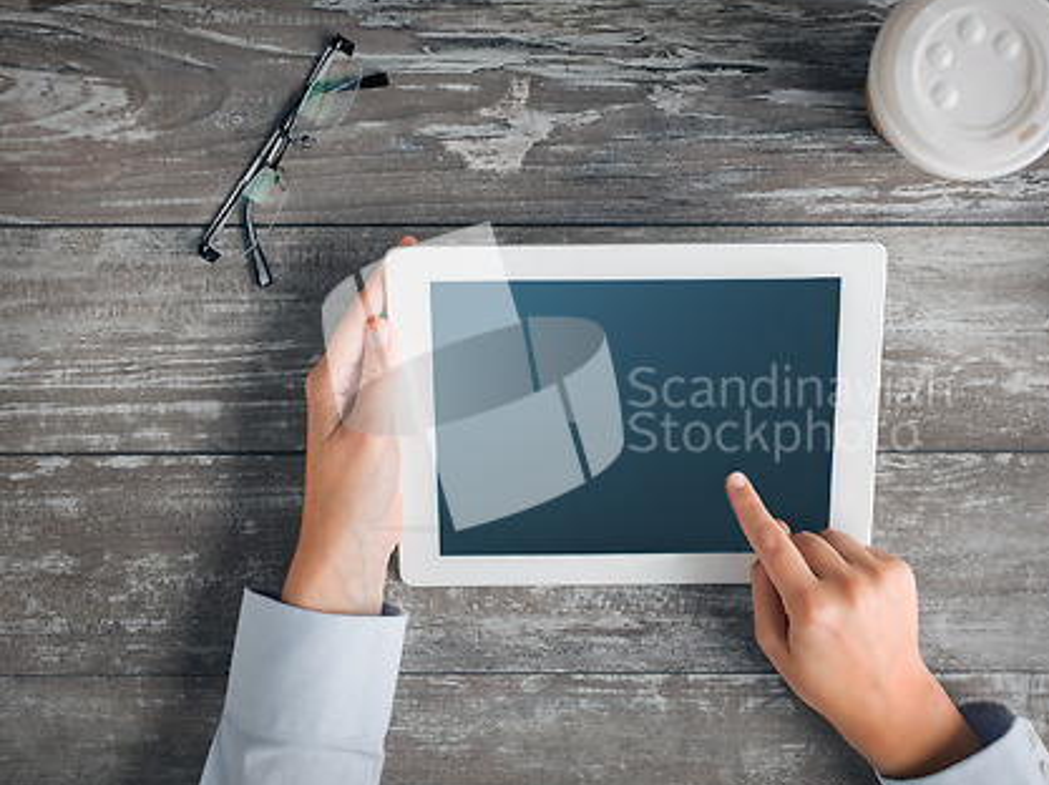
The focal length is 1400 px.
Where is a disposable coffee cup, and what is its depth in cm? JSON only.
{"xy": [972, 76], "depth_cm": 63.7}
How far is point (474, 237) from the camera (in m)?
0.687
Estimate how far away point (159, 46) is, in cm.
68.3
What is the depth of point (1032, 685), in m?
0.726
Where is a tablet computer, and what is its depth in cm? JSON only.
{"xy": [627, 406], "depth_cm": 68.5}
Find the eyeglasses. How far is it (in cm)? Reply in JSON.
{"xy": [298, 132], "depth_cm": 68.3}
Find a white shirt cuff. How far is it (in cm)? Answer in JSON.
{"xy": [313, 673], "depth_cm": 67.7}
